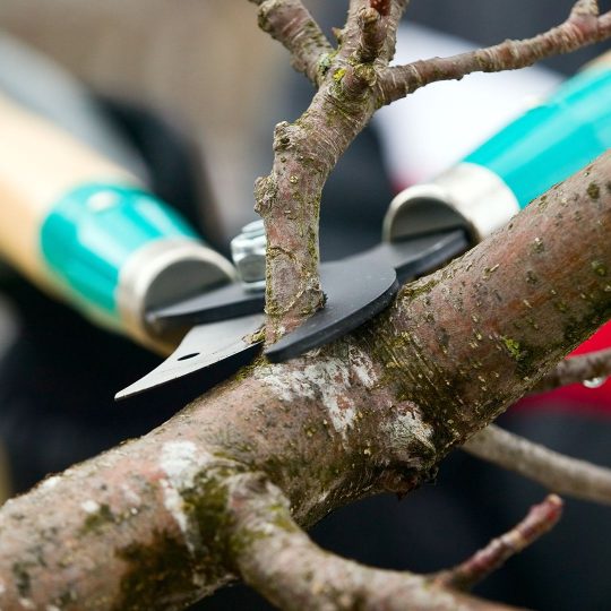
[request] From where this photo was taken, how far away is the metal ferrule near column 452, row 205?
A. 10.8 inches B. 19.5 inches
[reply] B
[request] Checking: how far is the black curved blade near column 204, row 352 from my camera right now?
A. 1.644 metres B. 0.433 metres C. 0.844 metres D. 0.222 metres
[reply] B
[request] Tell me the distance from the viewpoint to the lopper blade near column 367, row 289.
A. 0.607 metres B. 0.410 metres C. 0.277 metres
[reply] B
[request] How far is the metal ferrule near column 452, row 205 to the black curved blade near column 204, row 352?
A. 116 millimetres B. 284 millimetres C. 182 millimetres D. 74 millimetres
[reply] A
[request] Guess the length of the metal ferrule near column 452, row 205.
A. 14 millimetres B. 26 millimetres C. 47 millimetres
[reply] C
